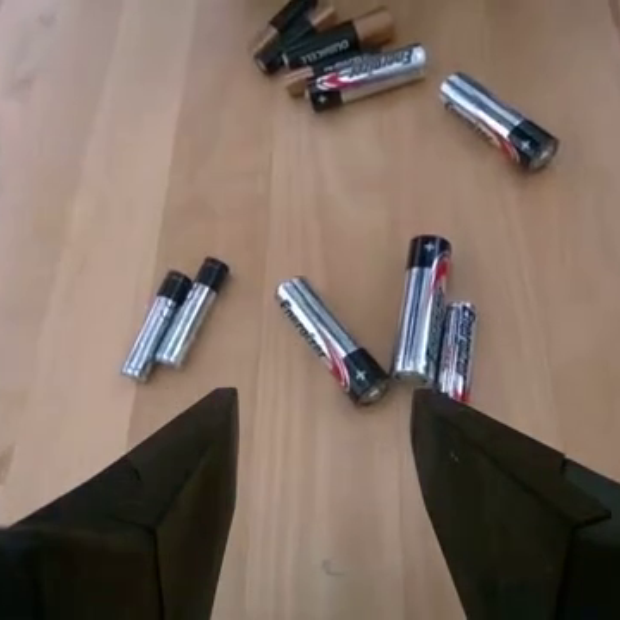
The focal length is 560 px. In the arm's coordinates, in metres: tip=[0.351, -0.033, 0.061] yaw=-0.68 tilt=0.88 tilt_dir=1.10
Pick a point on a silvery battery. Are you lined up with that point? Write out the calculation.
Silvery battery: at (355, 369)
Where the gripper would land if it went straight down: (375, 484)
Error right in the picture ≈ -0.003 m
Error up in the picture ≈ 0.032 m
Picture right, in the arm's axes = (cos(yaw), sin(yaw)) = (cos(-0.68), sin(-0.68)) = (0.778, -0.629)
Picture up, in the arm's axes = (-sin(yaw), cos(yaw)) = (0.629, 0.778)
Move = error right × picture right + error up × picture up = -0.003 × (0.778, -0.629) + 0.032 × (0.629, 0.778) = (0.018, 0.027) m
New position = tip + move = (0.351, -0.033) + (0.018, 0.027) = (0.369, -0.006) m
Length of the move = √(0.018² + 0.027²) = 0.032 m
Lined up (within 0.02 m)? 0.032 ≥ 0.02, so no
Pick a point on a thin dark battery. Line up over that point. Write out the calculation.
Thin dark battery: at (512, 131)
Where the gripper would land if it went straight down: (375, 484)
Error right in the picture ≈ 0.058 m
Error up in the picture ≈ 0.115 m
Picture right, in the arm's axes = (cos(yaw), sin(yaw)) = (cos(-0.68), sin(-0.68)) = (0.778, -0.629)
Picture up, in the arm's axes = (-sin(yaw), cos(yaw)) = (0.629, 0.778)
Move = error right × picture right + error up × picture up = 0.058 × (0.778, -0.629) + 0.115 × (0.629, 0.778) = (0.117, 0.053) m
New position = tip + move = (0.351, -0.033) + (0.117, 0.053) = (0.468, 0.020) m
Length of the move = √(0.117² + 0.053²) = 0.128 m
Already lined up (within 0.02 m)? 0.128 ≥ 0.02, so no
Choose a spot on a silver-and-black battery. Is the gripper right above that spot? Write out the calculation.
Silver-and-black battery: at (431, 250)
Where the gripper would land if it went straight down: (375, 484)
Error right in the picture ≈ 0.024 m
Error up in the picture ≈ 0.071 m
Picture right, in the arm's axes = (cos(yaw), sin(yaw)) = (cos(-0.68), sin(-0.68)) = (0.778, -0.629)
Picture up, in the arm's axes = (-sin(yaw), cos(yaw)) = (0.629, 0.778)
Move = error right × picture right + error up × picture up = 0.024 × (0.778, -0.629) + 0.071 × (0.629, 0.778) = (0.063, 0.040) m
New position = tip + move = (0.351, -0.033) + (0.063, 0.040) = (0.414, 0.007) m
Length of the move = √(0.063² + 0.040²) = 0.075 m
Lined up (within 0.02 m)? 0.075 ≥ 0.02, so no
